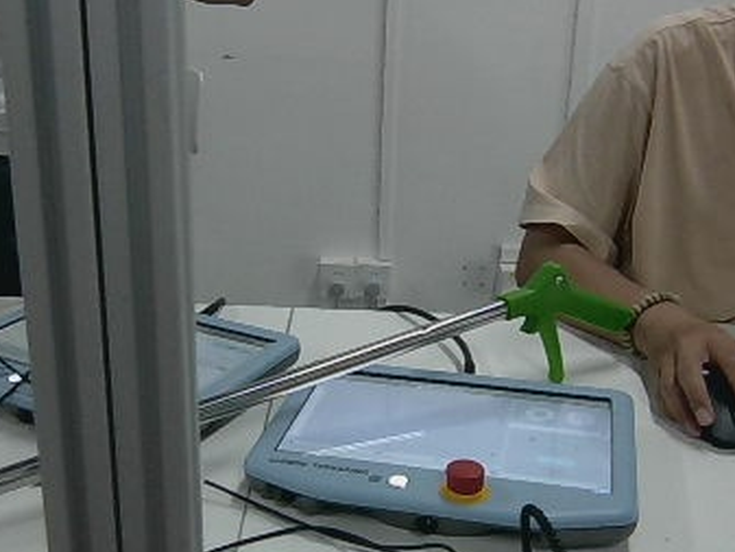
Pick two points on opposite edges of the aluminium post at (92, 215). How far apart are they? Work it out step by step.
Real span ≈ 6.4 cm
Endpoints: (17, 219), (187, 211)
Span in pixels = √((187 - 17)² + (219 - 211)²) = 170 px
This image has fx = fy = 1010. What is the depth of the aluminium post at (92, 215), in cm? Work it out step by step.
Distance from the camera = focal length · real span / span in pixels = 1010 · 6.4 / 170 = 38.0 cm
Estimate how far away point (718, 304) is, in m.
1.15
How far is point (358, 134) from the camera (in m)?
2.32
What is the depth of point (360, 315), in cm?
115.5
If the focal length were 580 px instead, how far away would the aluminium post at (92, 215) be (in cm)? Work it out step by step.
Distance from the camera = focal length · real span / span in pixels = 580 · 6.4 / 170 = 21.8 cm
